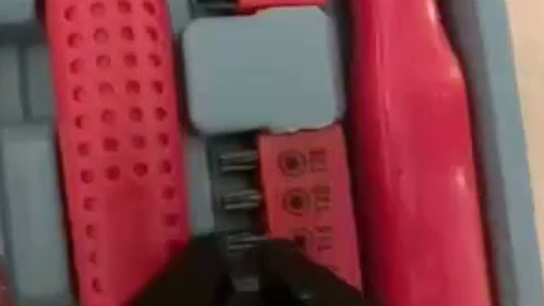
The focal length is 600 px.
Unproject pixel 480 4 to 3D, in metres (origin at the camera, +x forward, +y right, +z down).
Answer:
(0.120, 0.039, -0.028)

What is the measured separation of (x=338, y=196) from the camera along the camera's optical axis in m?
0.107

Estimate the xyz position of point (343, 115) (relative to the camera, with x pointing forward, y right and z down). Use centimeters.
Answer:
(11.4, 1.3, -0.7)

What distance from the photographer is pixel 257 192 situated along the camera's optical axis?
107mm

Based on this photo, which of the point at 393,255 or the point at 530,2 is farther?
the point at 530,2

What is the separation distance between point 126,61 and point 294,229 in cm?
4.0

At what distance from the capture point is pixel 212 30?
4.11 inches

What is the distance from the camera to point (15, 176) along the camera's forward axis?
98mm

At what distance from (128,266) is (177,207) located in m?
0.013

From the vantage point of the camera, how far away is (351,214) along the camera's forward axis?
10.8cm

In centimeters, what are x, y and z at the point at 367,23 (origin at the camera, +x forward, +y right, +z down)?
(11.3, 1.7, -2.4)

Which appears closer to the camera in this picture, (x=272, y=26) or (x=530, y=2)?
(x=272, y=26)

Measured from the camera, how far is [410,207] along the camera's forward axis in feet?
0.359

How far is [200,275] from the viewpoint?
0.085m

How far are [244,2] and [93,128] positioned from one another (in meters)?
0.035

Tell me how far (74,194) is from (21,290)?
0.064ft

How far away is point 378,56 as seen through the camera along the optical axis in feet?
0.365

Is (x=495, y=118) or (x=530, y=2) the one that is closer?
(x=495, y=118)

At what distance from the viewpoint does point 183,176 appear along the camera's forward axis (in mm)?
100

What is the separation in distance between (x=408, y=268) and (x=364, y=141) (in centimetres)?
2.4

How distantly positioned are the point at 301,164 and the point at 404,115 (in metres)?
0.021
